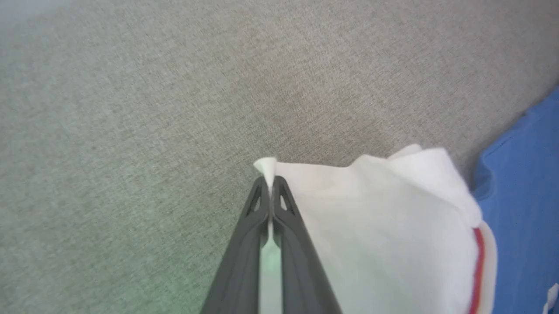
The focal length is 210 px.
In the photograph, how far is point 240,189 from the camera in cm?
11.8

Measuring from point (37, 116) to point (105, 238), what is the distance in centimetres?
8.2

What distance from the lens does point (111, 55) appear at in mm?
132

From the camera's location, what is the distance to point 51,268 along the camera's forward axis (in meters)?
0.097

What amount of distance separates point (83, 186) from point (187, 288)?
0.075 m

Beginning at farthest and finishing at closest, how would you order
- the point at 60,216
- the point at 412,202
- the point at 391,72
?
the point at 391,72
the point at 412,202
the point at 60,216

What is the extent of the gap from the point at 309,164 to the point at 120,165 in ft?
0.338

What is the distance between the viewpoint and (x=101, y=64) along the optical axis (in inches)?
5.08

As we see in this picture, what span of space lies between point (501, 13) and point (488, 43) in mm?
58

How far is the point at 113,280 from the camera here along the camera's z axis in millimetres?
100

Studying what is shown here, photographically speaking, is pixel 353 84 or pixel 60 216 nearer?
pixel 60 216

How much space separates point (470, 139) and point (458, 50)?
7.9 cm

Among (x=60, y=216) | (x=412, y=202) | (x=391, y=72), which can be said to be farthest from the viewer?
(x=391, y=72)

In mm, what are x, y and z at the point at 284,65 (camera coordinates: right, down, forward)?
(5, -57, 143)

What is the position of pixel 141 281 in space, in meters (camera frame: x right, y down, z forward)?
(-0.066, 0.063, 0.101)

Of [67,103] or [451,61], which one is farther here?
[451,61]

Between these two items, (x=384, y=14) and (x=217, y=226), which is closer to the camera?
(x=217, y=226)

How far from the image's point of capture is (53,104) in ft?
0.389

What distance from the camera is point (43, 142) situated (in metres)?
0.112

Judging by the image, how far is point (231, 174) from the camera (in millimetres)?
119

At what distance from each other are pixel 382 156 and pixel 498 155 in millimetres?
97

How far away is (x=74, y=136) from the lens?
0.115m

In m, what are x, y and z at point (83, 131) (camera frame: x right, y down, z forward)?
(-0.107, -0.011, 0.116)
